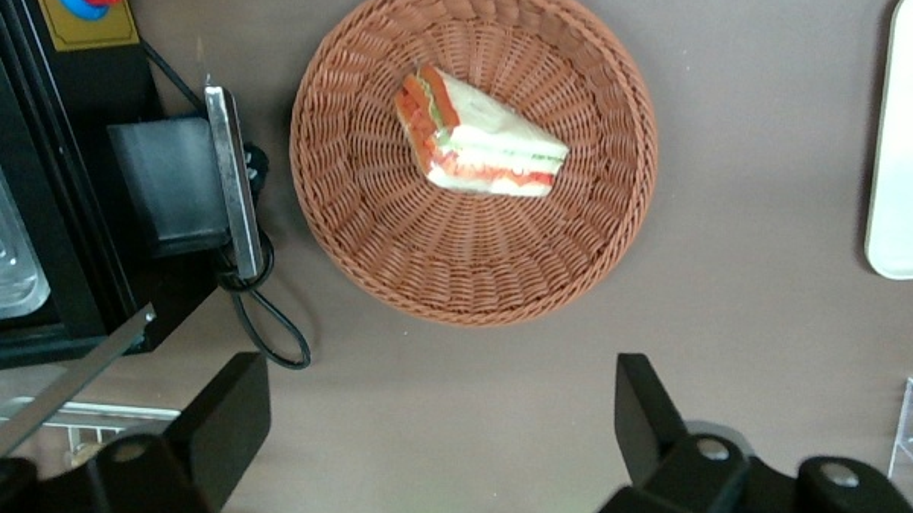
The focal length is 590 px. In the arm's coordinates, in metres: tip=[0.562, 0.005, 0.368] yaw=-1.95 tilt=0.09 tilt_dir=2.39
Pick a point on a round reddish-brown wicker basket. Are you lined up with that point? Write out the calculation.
Round reddish-brown wicker basket: at (365, 256)
Where the gripper would land: (483, 156)
Offset right in the image ≈ -0.107 m
Offset up in the image ≈ -0.108 m
Image right, in the arm's axes = (cos(yaw), sin(yaw)) = (cos(-1.95), sin(-1.95)) = (-0.370, -0.929)
Image up, in the arm's axes = (-sin(yaw), cos(yaw)) = (0.929, -0.370)
Move = offset right × image right + offset up × image up = -0.107 × (-0.370, -0.929) + (-0.108) × (0.929, -0.370) = (-0.061, 0.139) m
New position = tip + move = (0.562, 0.005) + (-0.061, 0.139) = (0.501, 0.144) m
Distance to move = √((-0.061)² + 0.139²) = 0.152 m
Lined up (within 0.02 m)? 0.152 ≥ 0.02, so no
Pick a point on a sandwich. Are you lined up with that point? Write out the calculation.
Sandwich: at (480, 142)
Where the gripper would land: (483, 156)
Offset right in the image ≈ -0.003 m
Offset up in the image ≈ 0.012 m
Image right, in the arm's axes = (cos(yaw), sin(yaw)) = (cos(-1.95), sin(-1.95)) = (-0.370, -0.929)
Image up, in the arm's axes = (-sin(yaw), cos(yaw)) = (0.929, -0.370)
Move = offset right × image right + offset up × image up = -0.003 × (-0.370, -0.929) + 0.012 × (0.929, -0.370) = (0.012, -0.002) m
New position = tip + move = (0.562, 0.005) + (0.012, -0.002) = (0.574, 0.003) m
Distance to move = √(0.012² + (-0.002)²) = 0.012 m
Lined up (within 0.02 m)? 0.012 < 0.02, so yes
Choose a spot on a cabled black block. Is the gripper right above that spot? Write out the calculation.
Cabled black block: at (175, 187)
Where the gripper would land: (483, 156)
Offset right in the image ≈ -0.251 m
Offset up in the image ≈ -0.037 m
Image right, in the arm's axes = (cos(yaw), sin(yaw)) = (cos(-1.95), sin(-1.95)) = (-0.370, -0.929)
Image up, in the arm's axes = (-sin(yaw), cos(yaw)) = (0.929, -0.370)
Move = offset right × image right + offset up × image up = -0.251 × (-0.370, -0.929) + (-0.037) × (0.929, -0.370) = (0.058, 0.247) m
New position = tip + move = (0.562, 0.005) + (0.058, 0.247) = (0.620, 0.252) m
Distance to move = √(0.058² + 0.247²) = 0.254 m
Lined up (within 0.02 m)? 0.254 ≥ 0.02, so no
